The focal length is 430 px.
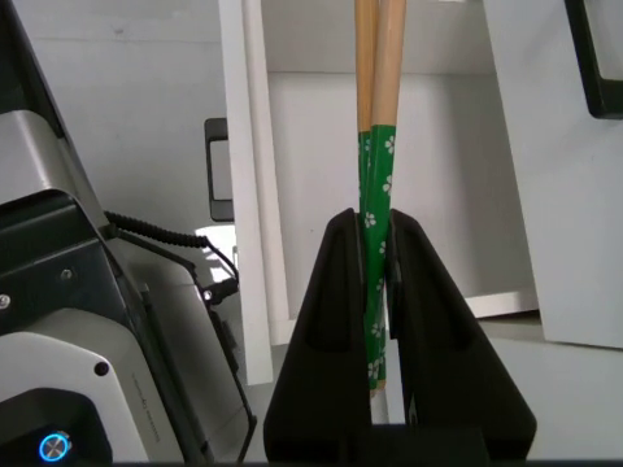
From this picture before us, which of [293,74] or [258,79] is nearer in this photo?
[258,79]

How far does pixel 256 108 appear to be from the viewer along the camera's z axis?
0.325 meters

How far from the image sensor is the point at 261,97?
1.072ft

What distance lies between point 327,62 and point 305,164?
0.121 m

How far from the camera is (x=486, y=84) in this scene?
51.6 centimetres

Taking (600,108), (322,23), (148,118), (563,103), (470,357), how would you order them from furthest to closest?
(148,118)
(322,23)
(563,103)
(600,108)
(470,357)

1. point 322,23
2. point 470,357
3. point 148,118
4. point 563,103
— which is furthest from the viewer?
point 148,118

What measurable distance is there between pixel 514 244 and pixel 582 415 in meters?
0.241

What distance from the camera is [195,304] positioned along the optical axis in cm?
58.9

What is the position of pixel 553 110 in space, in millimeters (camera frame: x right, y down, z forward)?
(174, -89, 293)

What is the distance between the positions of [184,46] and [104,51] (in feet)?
0.506

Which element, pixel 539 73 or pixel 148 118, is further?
pixel 148 118

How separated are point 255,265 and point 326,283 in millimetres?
206

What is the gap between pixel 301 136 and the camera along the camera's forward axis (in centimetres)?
49.1

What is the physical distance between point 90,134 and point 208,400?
0.556 meters

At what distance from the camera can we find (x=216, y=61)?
833 mm

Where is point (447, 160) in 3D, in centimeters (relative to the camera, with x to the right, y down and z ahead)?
(16.4, -8.8, 50.3)

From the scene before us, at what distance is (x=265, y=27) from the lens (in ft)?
1.383

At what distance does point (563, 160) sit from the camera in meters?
0.286

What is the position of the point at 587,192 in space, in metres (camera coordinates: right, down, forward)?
(0.183, -0.027, 0.267)

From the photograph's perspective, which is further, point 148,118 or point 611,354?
point 148,118

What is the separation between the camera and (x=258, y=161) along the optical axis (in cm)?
32.5

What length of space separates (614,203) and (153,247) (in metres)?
0.545
